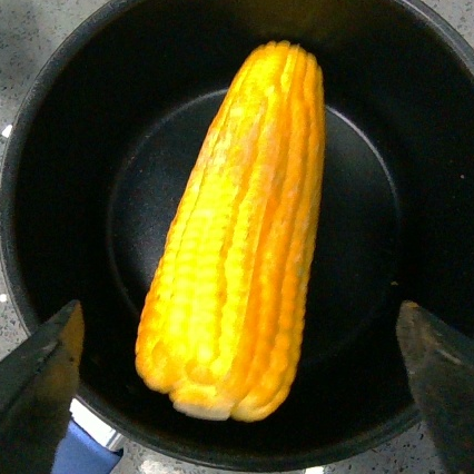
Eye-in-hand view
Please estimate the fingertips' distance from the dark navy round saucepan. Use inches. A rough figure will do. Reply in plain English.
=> The dark navy round saucepan is 5 inches away.
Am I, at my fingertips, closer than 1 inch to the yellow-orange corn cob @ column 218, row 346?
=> No
